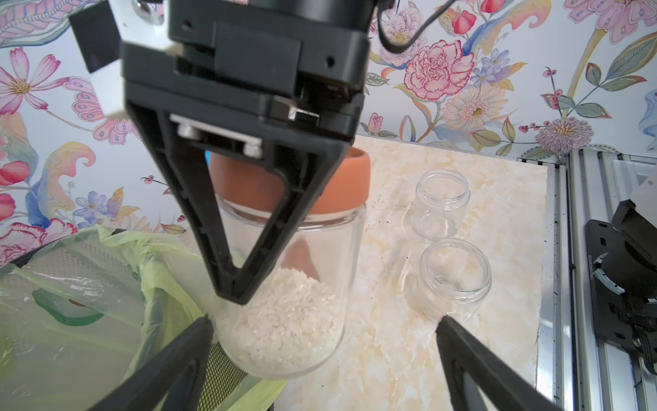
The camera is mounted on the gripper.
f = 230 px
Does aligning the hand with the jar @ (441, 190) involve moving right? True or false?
true
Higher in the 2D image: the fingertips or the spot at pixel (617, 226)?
In the 2D image, the spot at pixel (617, 226) appears higher than the fingertips.
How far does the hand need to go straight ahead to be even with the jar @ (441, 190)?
300 mm in the pointing direction.
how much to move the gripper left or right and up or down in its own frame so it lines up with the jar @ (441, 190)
Move 201 mm to the right and 78 mm down.
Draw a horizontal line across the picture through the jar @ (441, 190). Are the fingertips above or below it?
The fingertips appear below the jar @ (441, 190) in the picture.
